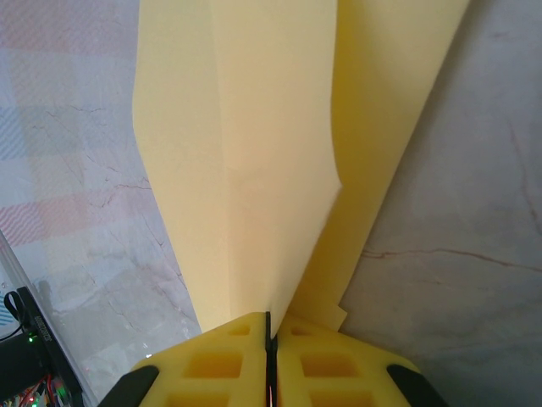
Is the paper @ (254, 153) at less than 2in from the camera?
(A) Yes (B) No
(B)
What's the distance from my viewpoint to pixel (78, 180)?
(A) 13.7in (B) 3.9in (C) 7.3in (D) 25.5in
(C)
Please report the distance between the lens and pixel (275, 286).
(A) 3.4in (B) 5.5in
(A)
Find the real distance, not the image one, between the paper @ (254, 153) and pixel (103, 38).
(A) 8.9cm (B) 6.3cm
(A)
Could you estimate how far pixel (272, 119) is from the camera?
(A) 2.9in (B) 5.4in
(A)
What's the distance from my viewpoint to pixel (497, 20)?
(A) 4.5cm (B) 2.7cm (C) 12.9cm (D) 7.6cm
(A)
